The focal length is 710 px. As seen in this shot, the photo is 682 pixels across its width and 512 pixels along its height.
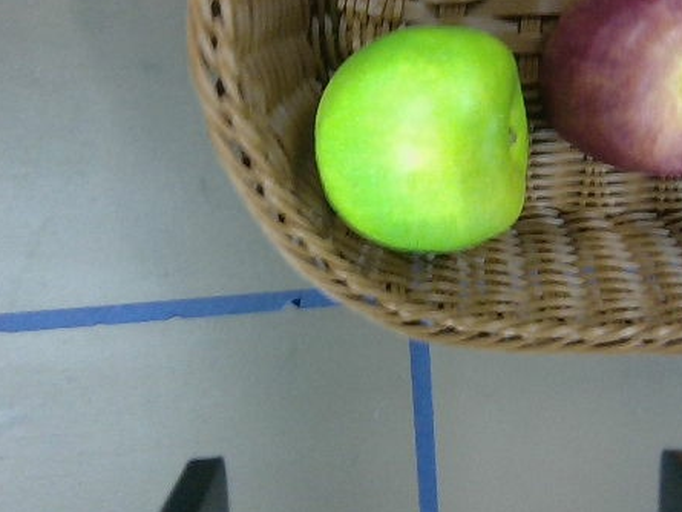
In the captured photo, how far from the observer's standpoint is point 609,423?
36.5 cm

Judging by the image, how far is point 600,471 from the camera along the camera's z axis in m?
0.375

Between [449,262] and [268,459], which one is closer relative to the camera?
[449,262]

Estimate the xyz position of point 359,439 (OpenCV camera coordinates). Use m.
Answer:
(0.010, 0.093, 0.368)

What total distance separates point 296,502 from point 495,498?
10.5 cm

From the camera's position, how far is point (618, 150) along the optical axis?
245mm

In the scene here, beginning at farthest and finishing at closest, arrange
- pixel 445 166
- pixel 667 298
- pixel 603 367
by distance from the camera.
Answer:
pixel 603 367 > pixel 667 298 > pixel 445 166

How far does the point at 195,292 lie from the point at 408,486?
0.494 feet

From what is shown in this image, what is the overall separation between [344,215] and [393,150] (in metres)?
0.036

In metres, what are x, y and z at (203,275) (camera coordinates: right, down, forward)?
(-0.064, 0.009, 0.338)

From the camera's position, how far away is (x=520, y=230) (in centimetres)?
30.6

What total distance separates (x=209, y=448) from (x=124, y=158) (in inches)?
5.95

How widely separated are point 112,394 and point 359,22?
0.214 meters

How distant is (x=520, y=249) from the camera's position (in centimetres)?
29.9

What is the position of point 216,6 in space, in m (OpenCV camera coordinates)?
(-0.042, -0.084, 0.239)

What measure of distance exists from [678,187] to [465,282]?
11.4 cm

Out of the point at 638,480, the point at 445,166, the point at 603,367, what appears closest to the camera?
the point at 445,166

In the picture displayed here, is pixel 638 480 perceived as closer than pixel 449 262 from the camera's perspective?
No

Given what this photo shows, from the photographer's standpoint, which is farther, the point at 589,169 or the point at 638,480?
the point at 638,480

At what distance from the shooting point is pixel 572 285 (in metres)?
0.287

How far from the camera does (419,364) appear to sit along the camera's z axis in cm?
35.3

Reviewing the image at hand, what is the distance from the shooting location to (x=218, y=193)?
32.4 cm

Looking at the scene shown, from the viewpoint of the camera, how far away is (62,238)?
332 mm
